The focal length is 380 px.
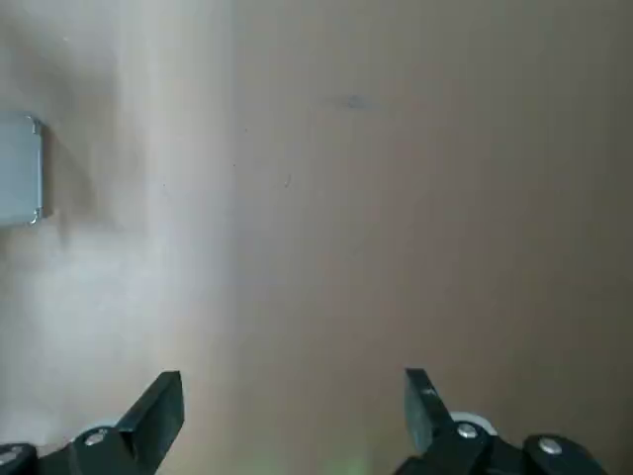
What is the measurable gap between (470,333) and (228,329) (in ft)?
1.27

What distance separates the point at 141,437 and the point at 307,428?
60.1cm

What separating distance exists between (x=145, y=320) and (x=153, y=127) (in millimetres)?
311

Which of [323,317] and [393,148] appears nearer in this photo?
[393,148]

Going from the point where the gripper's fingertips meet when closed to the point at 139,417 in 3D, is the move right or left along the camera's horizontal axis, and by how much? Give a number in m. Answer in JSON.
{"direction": "left", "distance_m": 0.042}

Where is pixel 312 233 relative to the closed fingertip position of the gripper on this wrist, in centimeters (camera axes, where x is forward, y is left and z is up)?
(43.6, 0.0, 6.4)

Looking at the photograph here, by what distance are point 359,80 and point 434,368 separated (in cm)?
46.2

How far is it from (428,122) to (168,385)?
0.52m

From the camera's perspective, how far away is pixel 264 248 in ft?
1.97

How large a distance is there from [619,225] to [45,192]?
88.6 cm

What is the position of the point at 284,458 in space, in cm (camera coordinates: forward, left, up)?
(66.0, 5.8, -38.1)

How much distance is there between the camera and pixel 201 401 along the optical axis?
0.65 m

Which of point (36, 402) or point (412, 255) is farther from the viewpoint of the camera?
point (36, 402)

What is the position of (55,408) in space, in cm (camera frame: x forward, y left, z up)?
(66.7, 46.0, -29.7)

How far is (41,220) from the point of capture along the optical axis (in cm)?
61.2

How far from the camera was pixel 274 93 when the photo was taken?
560 millimetres

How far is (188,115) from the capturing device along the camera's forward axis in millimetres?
572

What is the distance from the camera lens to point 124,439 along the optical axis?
104 mm

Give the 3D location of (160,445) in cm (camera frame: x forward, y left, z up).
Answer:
(12.3, 5.1, -6.7)

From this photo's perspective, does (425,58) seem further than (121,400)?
No

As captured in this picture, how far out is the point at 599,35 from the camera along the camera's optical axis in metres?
0.53

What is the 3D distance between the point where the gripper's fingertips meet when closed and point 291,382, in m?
0.52

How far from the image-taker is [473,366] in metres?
0.61

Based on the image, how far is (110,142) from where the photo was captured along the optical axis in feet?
1.92

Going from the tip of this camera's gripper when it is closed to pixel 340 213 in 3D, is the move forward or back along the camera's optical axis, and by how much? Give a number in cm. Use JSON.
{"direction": "forward", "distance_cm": 42.9}

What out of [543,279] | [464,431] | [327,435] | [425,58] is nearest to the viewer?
[464,431]

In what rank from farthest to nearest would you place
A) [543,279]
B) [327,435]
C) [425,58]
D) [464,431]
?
1. [327,435]
2. [543,279]
3. [425,58]
4. [464,431]
